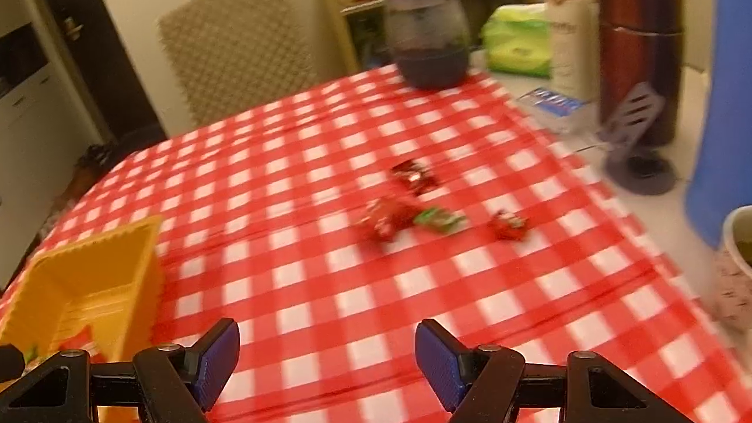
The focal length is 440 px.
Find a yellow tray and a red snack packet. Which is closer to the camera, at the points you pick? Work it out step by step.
Yellow tray: pixel (102, 281), depth ≈ 48.1 cm
Red snack packet: pixel (388, 215), depth ≈ 40.9 cm
Compare the depths: 40.9 < 48.1
Closer to the camera: red snack packet
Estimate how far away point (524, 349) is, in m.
0.29
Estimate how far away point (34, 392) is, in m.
0.07
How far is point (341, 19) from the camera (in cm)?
111.0
